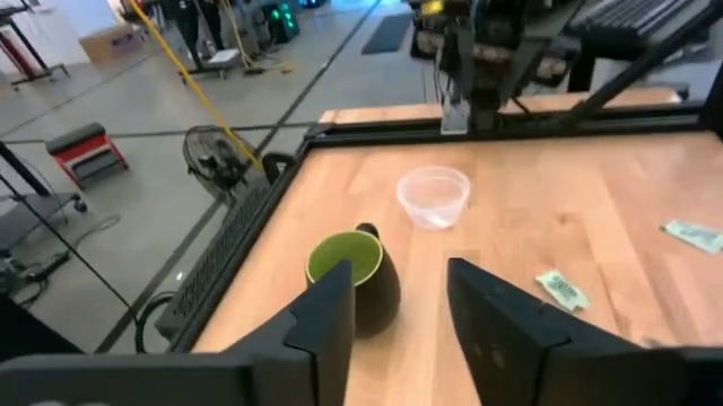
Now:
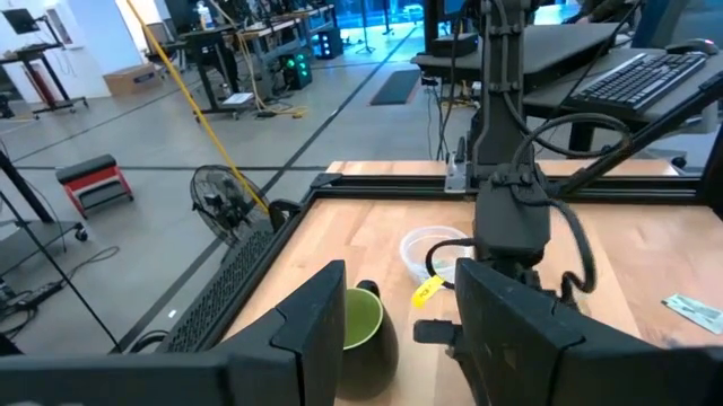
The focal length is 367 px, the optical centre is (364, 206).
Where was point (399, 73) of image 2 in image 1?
[390, 19]
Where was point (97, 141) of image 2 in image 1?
[83, 110]
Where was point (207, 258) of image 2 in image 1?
[208, 220]
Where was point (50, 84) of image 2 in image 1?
[24, 52]
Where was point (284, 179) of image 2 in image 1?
[278, 137]
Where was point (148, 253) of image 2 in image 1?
[149, 219]
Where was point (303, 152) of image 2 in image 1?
[296, 108]
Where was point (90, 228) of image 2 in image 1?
[88, 198]
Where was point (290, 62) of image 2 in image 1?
[275, 13]
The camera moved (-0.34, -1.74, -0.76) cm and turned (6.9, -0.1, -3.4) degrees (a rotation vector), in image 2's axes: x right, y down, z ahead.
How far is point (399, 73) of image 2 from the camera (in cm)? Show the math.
Match in image 1: (390, 19)
Lens distortion: small
Corrected for the turn = (390, 19) rotated by (-6.9, 0.1, 3.4) degrees = (399, 73)
Parallax in x = 399 - 399 = 0 px, too small to triangulate
Depth: about 516.0 cm
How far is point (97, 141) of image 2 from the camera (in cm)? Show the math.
Match in image 1: (83, 110)
Lens distortion: small
Corrected for the turn = (83, 110) rotated by (-6.9, 0.1, 3.4) degrees = (96, 140)
Parallax in x = 96 - 97 = -1 px, too small to triangulate
Depth: about 440.9 cm
